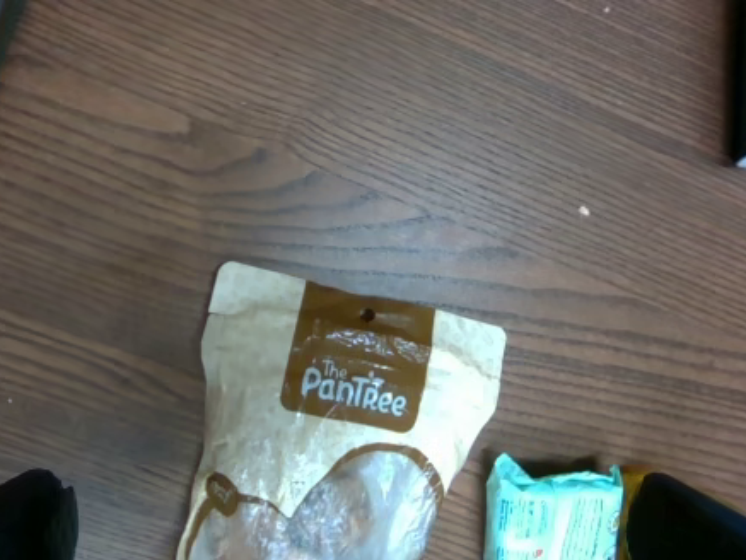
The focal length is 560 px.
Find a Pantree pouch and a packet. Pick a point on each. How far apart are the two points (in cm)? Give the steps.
Pantree pouch: pixel (354, 378), depth ≈ 27.0 cm
Packet: pixel (555, 514), depth ≈ 28.9 cm
Gap in the image plane ≈ 13.0 cm
Depth gap = 28.9 − 27.0 = 1.9 cm
Straight-line distance = √(gap in the image plane² + depth gap²) = √(13.0² + 1.9²) = 13.1 cm
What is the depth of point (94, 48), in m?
0.27
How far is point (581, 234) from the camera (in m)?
0.31
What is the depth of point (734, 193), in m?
0.32
